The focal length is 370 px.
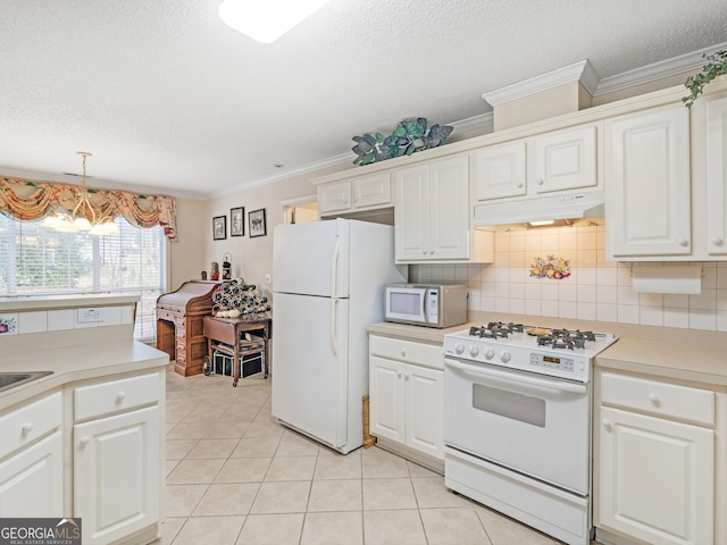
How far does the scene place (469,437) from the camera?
211 cm

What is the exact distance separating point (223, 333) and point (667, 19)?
4358 mm

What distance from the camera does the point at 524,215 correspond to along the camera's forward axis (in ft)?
7.16

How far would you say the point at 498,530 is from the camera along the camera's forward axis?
6.16 ft

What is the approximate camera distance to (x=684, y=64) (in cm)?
202

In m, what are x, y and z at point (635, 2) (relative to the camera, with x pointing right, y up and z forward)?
(1.17, 1.16, 1.61)

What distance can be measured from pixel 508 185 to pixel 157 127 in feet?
9.06

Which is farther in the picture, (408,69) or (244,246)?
(244,246)

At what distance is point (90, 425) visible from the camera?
152cm

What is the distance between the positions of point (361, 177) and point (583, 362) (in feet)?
6.83

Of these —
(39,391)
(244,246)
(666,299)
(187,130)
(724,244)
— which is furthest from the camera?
(244,246)

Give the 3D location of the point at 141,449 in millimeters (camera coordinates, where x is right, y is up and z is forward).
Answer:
(-983, -782, 1657)

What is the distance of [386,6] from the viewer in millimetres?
1631

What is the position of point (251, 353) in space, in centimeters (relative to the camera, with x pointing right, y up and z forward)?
(-131, -95, 440)

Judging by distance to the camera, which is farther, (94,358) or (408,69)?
(408,69)

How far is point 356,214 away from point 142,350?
201 centimetres

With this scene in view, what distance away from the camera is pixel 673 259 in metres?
1.79

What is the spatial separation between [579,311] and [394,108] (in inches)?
72.6

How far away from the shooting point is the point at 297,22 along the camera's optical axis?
4.92 feet

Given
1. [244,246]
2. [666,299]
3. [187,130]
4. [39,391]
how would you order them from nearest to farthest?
1. [39,391]
2. [666,299]
3. [187,130]
4. [244,246]

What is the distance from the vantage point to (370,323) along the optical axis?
2.79m

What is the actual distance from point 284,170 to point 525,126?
2.95 metres
